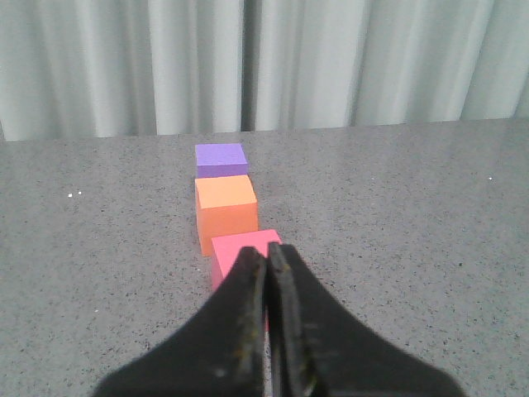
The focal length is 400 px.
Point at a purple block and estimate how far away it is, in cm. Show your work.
Location: (217, 159)
Endpoints: (196, 161), (244, 158)
Span in pixels = √((244 − 196)² + (161 − 158)²) = 48 px
Physical span ≈ 5.9 cm
Depth = focal length × physical span ÷ span in pixels = 400 × 5.9 ÷ 48 = 49.2 cm
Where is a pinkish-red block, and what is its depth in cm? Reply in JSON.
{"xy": [226, 246], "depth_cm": 35.0}
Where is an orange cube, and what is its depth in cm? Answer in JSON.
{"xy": [226, 200], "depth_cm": 41.2}
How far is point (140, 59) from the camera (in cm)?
66.2
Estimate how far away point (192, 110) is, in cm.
71.8
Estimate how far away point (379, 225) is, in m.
0.494
